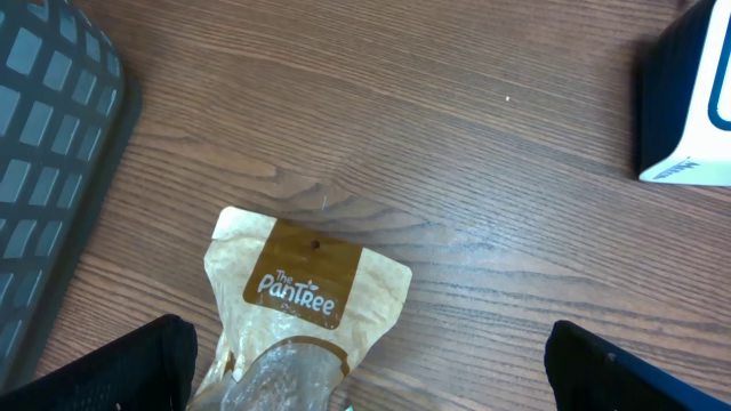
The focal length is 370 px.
Q1. Am I supposed to move up or down in my camera frame to point at the scanner?
A1. Up.

Q2. The basket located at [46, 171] is to the right of the end effector, true?
A2. No.

Q3. With respect to the gripper, is the scanner located on the left or on the right?
A3. Right.

Q4. What's the fingertip-to-target distance if the target is the brown pouch? Give it in centimeters. Round it.
A4. 16 centimeters.

Q5. In the direction the fingers point, how far is the basket ahead of the jaws? Give it in centimeters. Round it.
A5. 15 centimeters.

Q6. What advance is still needed to bring the fingertips level with the scanner? Give it in centimeters. Round it.
A6. 17 centimeters.

